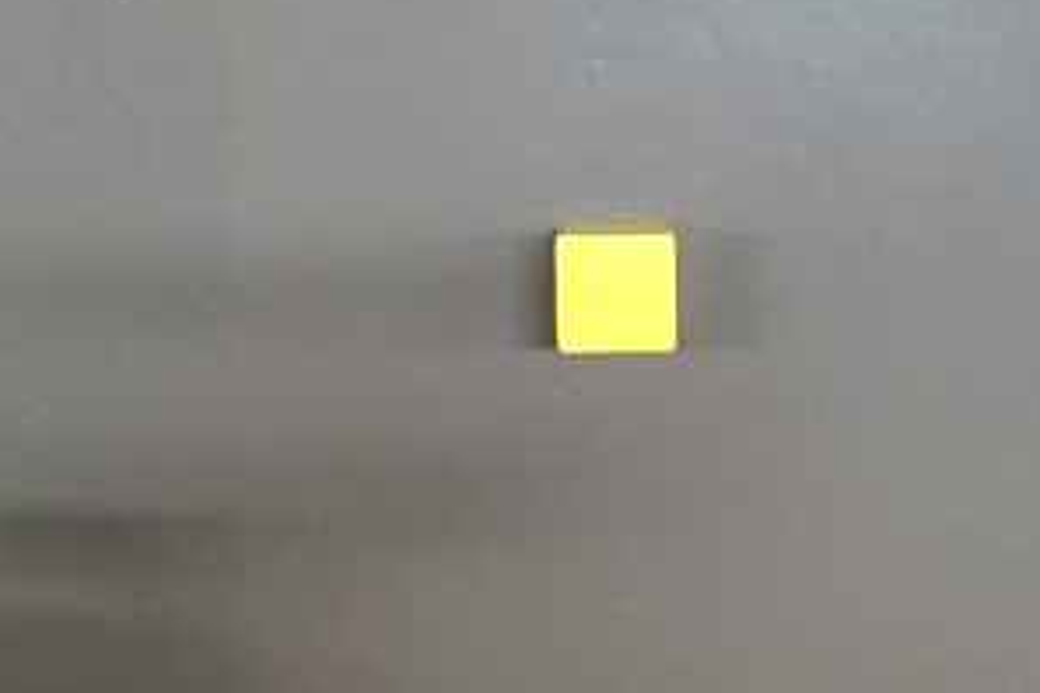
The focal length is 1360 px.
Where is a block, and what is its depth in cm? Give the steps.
Location: (611, 267)
Edge pixels: (616, 225), (616, 351)
Span in the image = 351 − 225 = 126 px
Real span ≈ 5.3 cm
Distance from the camera = focal length × real span ÷ span in the image = 1360 × 5.3 ÷ 126 = 57.2 cm
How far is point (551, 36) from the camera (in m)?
0.60
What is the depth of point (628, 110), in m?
0.60
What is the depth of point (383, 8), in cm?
59.7
